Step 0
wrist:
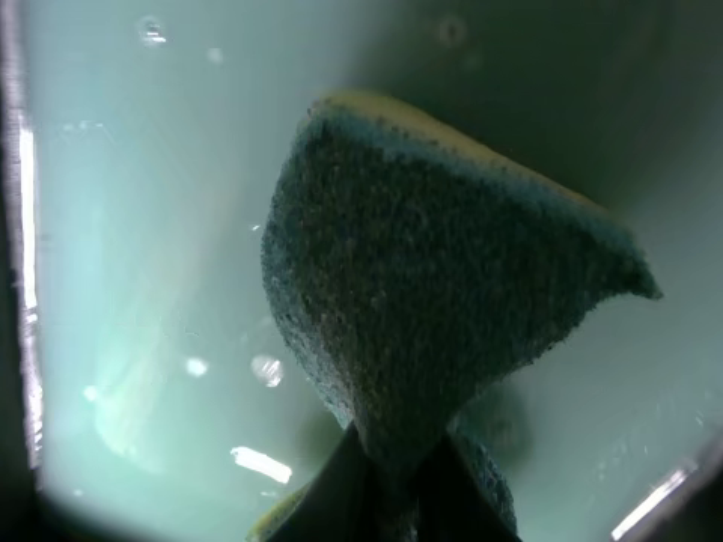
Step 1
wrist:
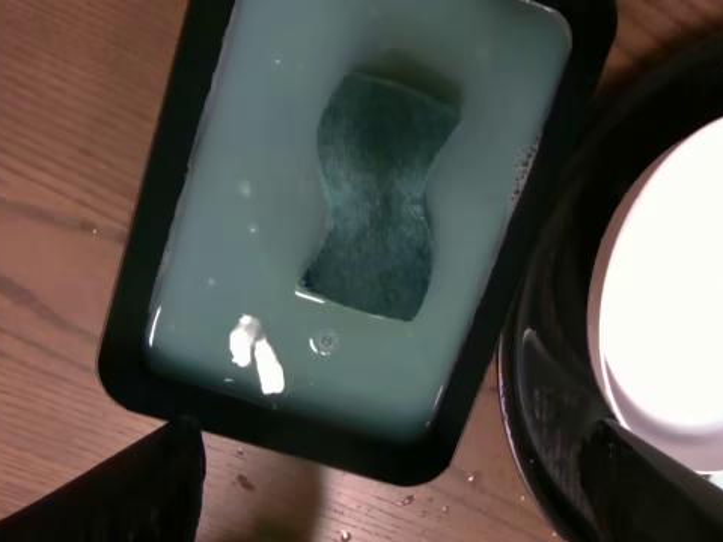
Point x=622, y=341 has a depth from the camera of 277mm.
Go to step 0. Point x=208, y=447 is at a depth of 148mm.
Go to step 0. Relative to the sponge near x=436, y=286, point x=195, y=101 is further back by 24mm.
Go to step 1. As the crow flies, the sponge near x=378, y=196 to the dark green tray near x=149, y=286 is 136mm.
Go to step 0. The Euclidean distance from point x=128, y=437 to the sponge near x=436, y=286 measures 126mm.
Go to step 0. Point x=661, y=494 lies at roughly 117mm from the camera.
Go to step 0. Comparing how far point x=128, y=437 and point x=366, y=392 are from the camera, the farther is point x=128, y=437.
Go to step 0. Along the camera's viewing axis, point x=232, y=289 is 116mm out.
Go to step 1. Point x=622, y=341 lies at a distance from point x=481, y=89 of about 166mm.
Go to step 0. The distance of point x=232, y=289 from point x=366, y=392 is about 53mm.
